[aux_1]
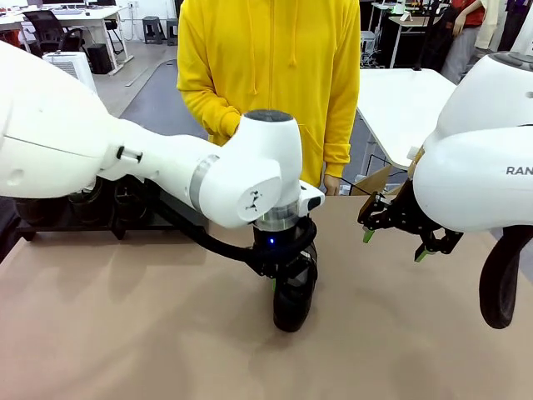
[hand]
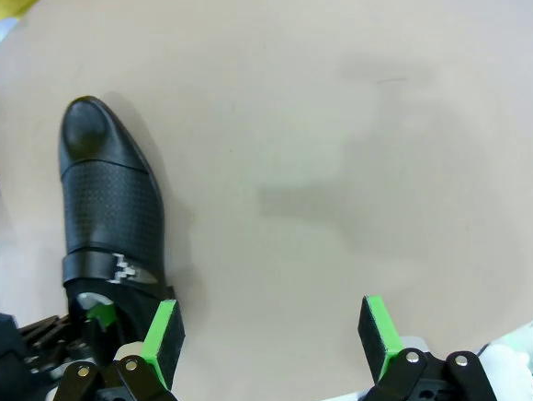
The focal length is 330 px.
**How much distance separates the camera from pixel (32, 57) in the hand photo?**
313 mm

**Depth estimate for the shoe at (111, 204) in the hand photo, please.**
262 mm

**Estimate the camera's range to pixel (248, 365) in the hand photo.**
349 mm

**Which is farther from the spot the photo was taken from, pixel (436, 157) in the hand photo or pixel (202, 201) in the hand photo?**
Pixel (202, 201) in the hand photo

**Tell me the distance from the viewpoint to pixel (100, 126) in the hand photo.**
276 mm

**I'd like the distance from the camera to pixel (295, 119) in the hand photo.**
285 mm

